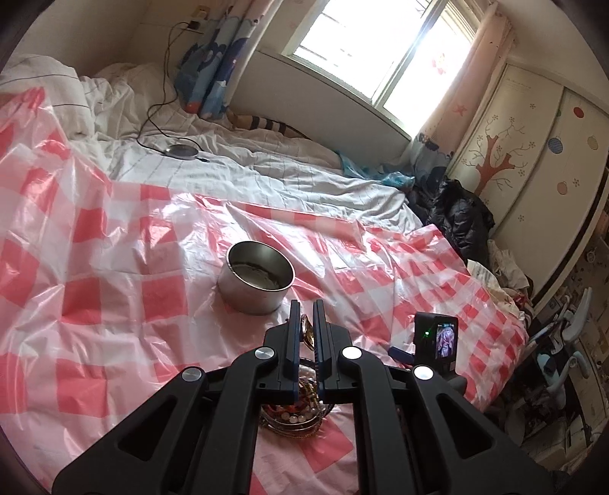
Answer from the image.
* **pixel (x=360, y=173) vs pixel (x=270, y=286) nearer camera:** pixel (x=270, y=286)
* **pixel (x=166, y=338) depth value:** 0.21 m
* **pixel (x=257, y=299) depth estimate:** 0.28 m
